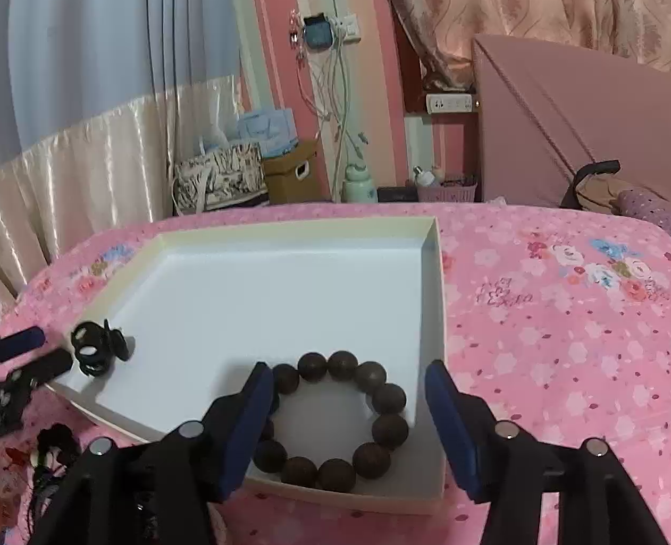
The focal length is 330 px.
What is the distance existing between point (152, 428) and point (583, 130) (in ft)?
3.635

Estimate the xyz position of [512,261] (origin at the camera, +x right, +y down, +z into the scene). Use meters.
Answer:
(0.149, -0.010, 0.249)

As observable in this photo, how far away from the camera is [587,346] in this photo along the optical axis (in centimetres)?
16.4

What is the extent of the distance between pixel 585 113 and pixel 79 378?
1191 millimetres

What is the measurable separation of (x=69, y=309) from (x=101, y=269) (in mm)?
79

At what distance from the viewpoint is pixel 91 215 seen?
55.4 cm

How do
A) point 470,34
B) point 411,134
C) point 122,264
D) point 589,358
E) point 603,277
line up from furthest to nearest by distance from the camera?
point 411,134, point 470,34, point 122,264, point 603,277, point 589,358

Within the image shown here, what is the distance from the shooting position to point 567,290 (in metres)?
0.206

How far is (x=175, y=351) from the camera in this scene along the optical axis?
0.239 meters

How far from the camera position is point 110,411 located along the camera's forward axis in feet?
0.626

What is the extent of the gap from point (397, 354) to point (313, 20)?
101.6 cm

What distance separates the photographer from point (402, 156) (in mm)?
1005

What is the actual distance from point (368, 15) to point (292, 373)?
40.09 inches

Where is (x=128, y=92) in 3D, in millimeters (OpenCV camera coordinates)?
(-436, -380, 509)

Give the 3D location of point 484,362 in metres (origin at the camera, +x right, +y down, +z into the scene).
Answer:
(0.092, 0.055, 0.183)

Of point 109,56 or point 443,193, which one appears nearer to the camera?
point 109,56

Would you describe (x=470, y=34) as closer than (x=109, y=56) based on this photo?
No

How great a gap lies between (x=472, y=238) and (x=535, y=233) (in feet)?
0.222

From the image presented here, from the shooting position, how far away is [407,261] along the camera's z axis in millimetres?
286

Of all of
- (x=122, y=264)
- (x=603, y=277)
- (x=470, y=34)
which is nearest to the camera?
(x=603, y=277)

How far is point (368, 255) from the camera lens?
0.991ft

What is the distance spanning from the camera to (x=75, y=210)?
1.663 ft

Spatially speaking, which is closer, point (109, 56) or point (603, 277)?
point (603, 277)
